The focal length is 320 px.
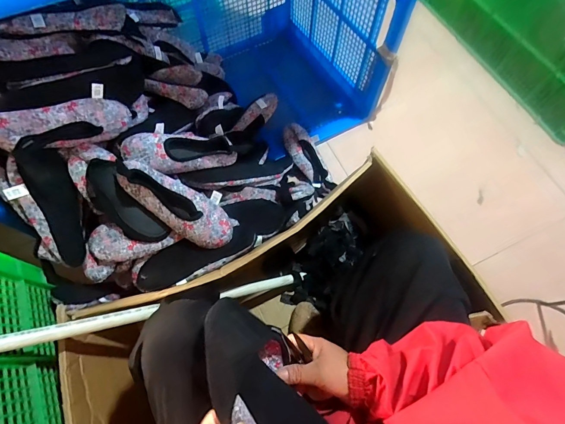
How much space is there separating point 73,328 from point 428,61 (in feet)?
5.320

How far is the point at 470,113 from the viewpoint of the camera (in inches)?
48.25

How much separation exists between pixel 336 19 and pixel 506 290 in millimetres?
1244

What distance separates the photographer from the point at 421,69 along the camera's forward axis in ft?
4.816

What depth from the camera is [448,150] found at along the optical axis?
52.07 inches

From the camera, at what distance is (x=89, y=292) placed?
758 millimetres

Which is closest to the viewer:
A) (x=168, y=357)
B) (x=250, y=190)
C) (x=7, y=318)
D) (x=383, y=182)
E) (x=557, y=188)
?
(x=168, y=357)

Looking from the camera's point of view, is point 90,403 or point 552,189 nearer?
point 90,403

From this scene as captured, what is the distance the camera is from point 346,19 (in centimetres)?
100.2

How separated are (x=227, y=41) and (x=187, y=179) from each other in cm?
72.9

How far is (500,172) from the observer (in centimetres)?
117.8

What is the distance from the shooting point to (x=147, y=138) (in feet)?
2.267

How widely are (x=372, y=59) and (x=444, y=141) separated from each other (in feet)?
1.828

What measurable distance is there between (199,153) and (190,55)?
52.9 cm

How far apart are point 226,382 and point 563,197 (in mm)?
1247

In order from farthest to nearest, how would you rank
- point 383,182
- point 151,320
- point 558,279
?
1. point 558,279
2. point 383,182
3. point 151,320

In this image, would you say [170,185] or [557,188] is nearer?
[170,185]

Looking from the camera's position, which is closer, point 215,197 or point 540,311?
point 215,197

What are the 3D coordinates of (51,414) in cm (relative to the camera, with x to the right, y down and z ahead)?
(-39.0, 34.1, 54.2)

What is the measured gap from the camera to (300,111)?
1153mm

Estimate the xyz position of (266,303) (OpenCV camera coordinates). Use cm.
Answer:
(-4.3, 25.1, 88.0)

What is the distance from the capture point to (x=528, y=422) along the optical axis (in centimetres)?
23.5

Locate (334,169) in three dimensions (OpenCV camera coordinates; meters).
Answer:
(0.176, -0.143, 1.085)
